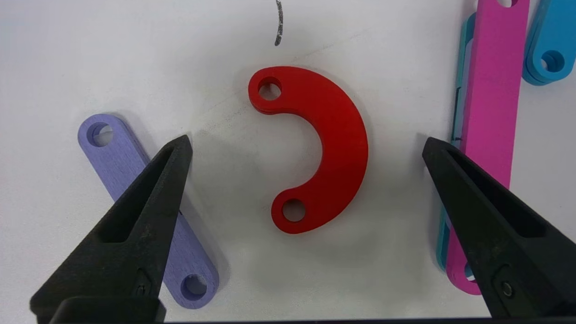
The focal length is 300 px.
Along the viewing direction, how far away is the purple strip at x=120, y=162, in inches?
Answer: That's 4.7 in.
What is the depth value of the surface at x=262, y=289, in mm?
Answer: Somewhere near 127 mm.
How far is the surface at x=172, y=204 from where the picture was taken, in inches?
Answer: That's 3.9 in.
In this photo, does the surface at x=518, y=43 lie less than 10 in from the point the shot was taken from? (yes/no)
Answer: Yes.
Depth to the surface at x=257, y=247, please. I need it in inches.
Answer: About 5.0 in from the camera.
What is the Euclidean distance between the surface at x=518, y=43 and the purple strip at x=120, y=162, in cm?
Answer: Somewhere around 17.1 cm.
